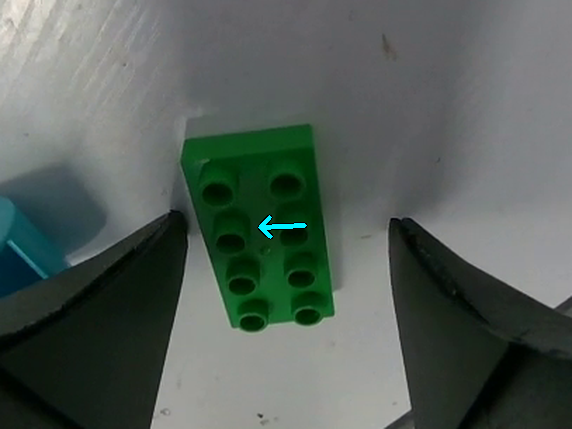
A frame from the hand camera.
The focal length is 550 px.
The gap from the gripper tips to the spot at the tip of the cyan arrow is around one centimetre.
